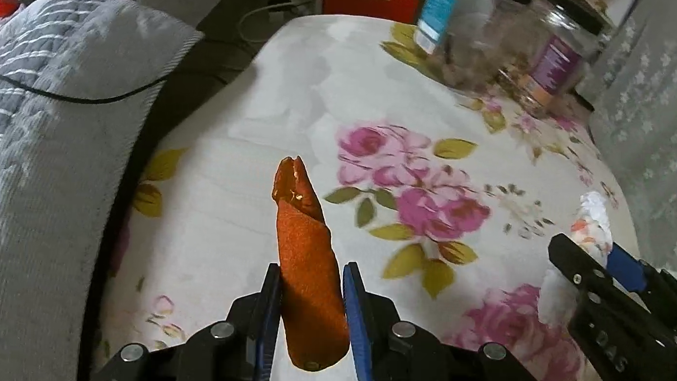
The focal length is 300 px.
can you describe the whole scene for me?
a table with a white floral cloth fills most of the view, with jars at the far end and an orange rolled thing between black gripper fingers in front. there's a grey and white quilted surface with a dark cable over it on the left, and a pale patterned curtain on the right. another black gripper-like part pokes in from the right, next to a crumpled whitish thing.

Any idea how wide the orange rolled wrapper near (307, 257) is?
0.8 inches

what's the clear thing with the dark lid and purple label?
it looks like a see-through jar.

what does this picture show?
a black gripper is at a rolled-up orange object over a table covered in a flower-patterned cloth.

